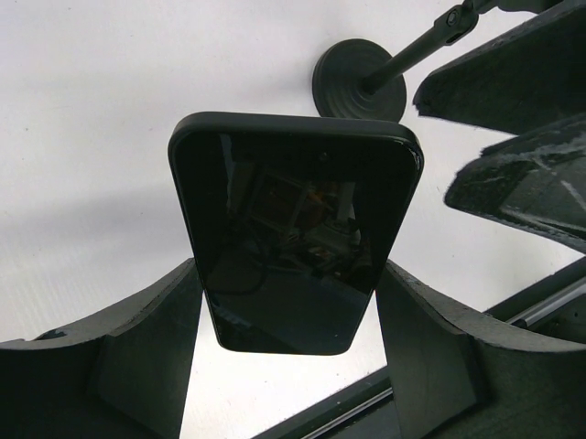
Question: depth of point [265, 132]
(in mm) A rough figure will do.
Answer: 90 mm

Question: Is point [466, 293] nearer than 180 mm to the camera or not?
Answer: no

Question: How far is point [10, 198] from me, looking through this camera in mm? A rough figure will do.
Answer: 277 mm

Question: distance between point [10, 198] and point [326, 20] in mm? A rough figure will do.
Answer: 342 mm

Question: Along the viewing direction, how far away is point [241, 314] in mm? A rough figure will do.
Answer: 157 mm

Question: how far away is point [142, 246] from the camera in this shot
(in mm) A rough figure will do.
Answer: 311 mm

